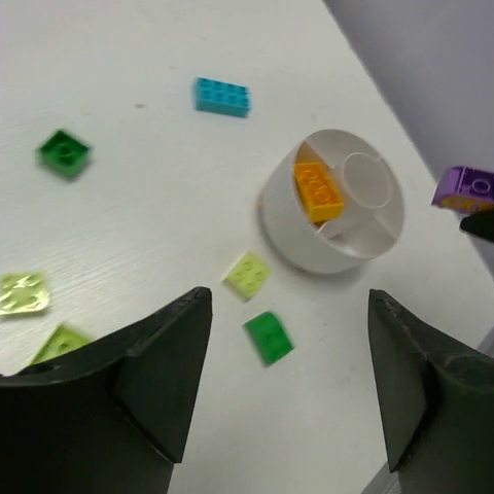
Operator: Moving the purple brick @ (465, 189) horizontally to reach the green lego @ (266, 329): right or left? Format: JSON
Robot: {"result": "left"}
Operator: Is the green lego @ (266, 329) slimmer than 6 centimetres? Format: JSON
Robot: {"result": true}
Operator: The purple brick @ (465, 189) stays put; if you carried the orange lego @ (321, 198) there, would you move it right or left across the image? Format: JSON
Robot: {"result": "right"}
